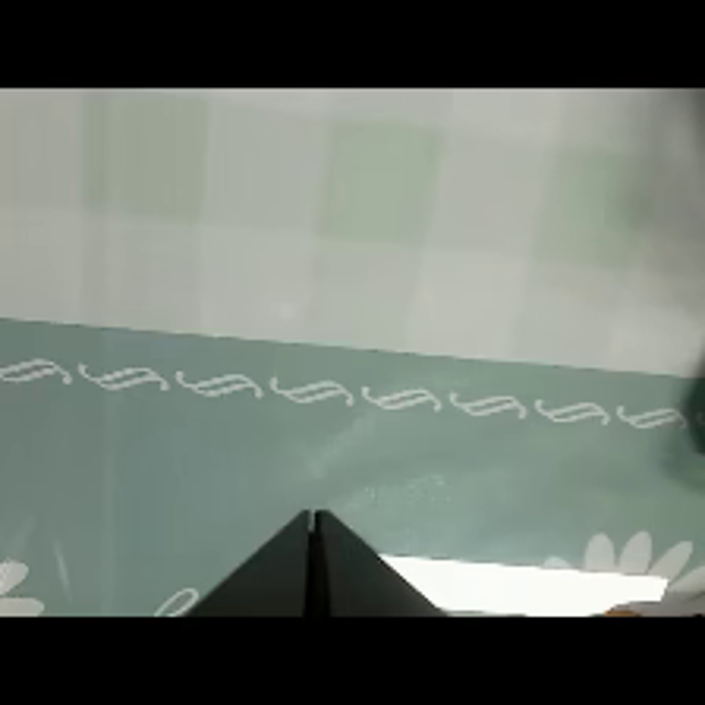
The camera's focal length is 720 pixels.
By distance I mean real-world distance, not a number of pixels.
Measured point to point, the spot at 489,228 and the spot at 247,247 are 0.09 meters apart.
The estimated depth of the spot at 577,530 from the camera is 0.34 meters.
The spot at 508,423 lies at roughly 0.31 meters from the camera.
The depth of the spot at 489,228 is 0.27 meters.
